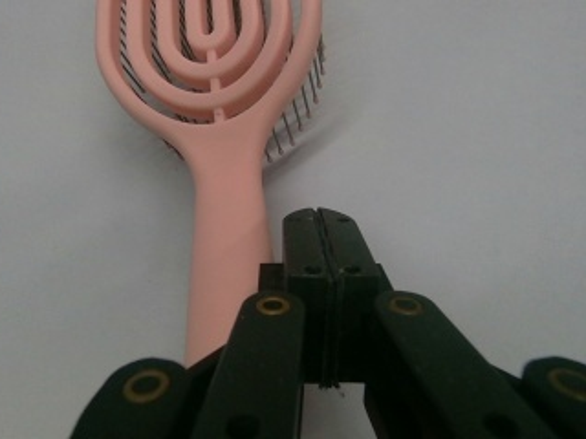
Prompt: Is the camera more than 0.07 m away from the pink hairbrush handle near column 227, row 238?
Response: Yes

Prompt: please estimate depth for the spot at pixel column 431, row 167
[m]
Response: That's 0.140 m.

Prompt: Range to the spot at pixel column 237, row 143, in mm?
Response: The spot at pixel column 237, row 143 sits about 115 mm away.

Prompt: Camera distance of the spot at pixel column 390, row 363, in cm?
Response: Approximately 6.0 cm.

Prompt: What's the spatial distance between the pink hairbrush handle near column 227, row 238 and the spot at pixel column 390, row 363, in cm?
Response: It's about 5.6 cm.

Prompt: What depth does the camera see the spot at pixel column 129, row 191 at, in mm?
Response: Estimated at 138 mm.

